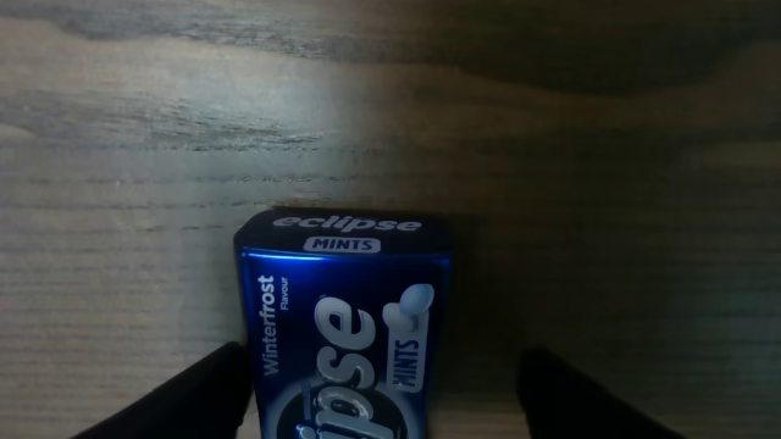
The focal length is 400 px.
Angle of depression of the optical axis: 72 deg
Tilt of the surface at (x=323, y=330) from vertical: 87 deg
